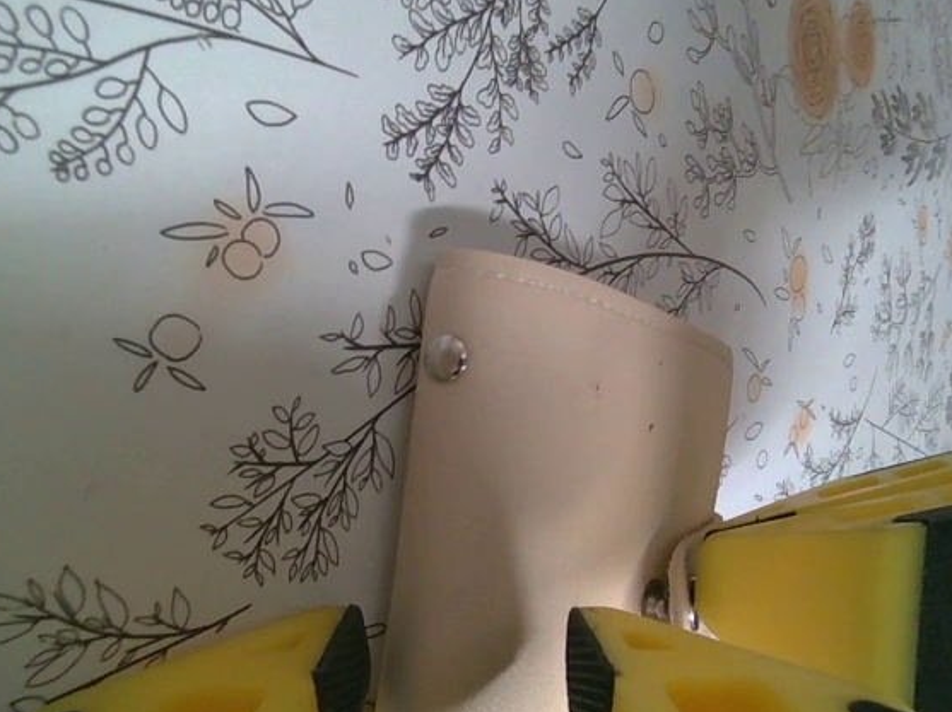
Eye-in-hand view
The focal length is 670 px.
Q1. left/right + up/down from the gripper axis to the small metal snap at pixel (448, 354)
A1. left by 0.2 cm; up by 3.6 cm

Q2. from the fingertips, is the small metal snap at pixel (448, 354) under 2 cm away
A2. no

